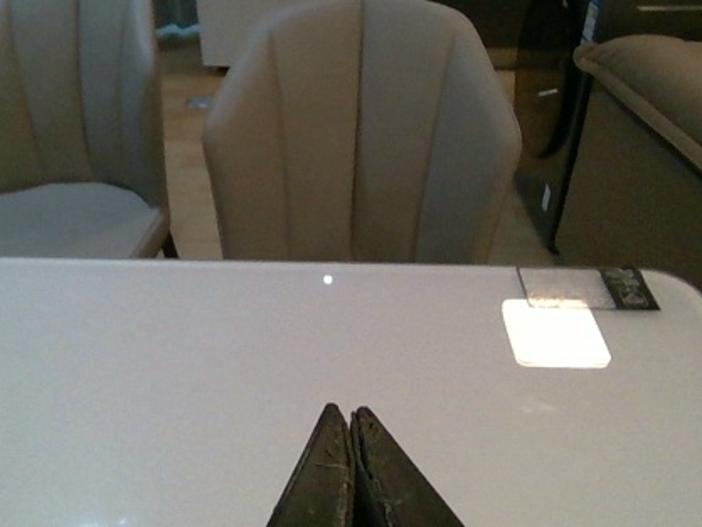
Input: Need to know the nearer one: the spot at (356, 91) or the spot at (620, 280).
[A] the spot at (356, 91)
[B] the spot at (620, 280)
Output: [B]
Input: Check: the spot at (396, 460) nearer than 7 inches to camera?
[A] No
[B] Yes
Output: [B]
Input: Please tell me the depth of the spot at (167, 485) as seen from the camera.
[A] 20 inches
[B] 10 inches
[C] 5 inches
[D] 40 inches
Output: [A]
Input: Find the distance between the spot at (433, 117) and the camera.
[A] 39 inches
[B] 74 inches
[C] 139 inches
Output: [A]
Input: Tell me how far into the scene the spot at (340, 85) sits, measured from the camera.
[A] 82 inches
[B] 39 inches
Output: [B]
Input: please estimate depth for the spot at (460, 61)
[A] 4 inches
[B] 39 inches
[C] 18 inches
[D] 8 inches
Output: [B]
Input: Distance between the spot at (356, 91) and the spot at (433, 117) please
[A] 2 inches
[B] 5 inches
Output: [B]
Input: How much is the distance from the spot at (167, 485) to the spot at (460, 61)?
[A] 47 inches
[B] 28 inches
Output: [B]
